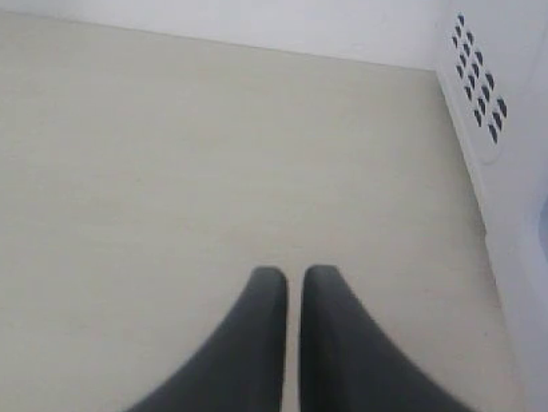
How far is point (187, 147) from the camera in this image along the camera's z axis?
50.6 centimetres

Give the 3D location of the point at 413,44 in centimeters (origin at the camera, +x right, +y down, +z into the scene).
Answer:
(13.9, -16.1, 64.4)

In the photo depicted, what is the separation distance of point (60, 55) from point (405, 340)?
413 millimetres

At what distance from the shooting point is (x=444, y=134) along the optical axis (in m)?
0.564

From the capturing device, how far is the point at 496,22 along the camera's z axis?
18.80 inches

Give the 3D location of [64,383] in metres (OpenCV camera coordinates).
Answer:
(-0.100, 0.085, 0.330)

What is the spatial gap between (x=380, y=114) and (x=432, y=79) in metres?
0.107

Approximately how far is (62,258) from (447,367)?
228 millimetres

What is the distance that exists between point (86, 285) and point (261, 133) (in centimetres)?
20.7

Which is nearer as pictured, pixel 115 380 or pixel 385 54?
pixel 115 380

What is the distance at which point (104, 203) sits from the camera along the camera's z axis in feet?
1.449

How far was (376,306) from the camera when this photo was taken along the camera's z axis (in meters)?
0.390

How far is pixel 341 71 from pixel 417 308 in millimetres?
318

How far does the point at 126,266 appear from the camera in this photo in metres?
0.396

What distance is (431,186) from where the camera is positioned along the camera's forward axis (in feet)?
1.634

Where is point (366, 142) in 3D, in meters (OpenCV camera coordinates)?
(0.077, -0.053, 0.540)

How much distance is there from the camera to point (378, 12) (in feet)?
2.050

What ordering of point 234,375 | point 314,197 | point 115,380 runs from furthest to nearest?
point 314,197
point 115,380
point 234,375

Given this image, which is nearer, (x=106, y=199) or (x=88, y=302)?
(x=88, y=302)

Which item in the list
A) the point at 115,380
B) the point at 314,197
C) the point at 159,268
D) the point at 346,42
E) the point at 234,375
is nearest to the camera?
the point at 234,375

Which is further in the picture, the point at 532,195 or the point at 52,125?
the point at 52,125

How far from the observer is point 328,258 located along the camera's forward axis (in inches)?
16.52

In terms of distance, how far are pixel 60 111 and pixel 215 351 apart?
478 millimetres
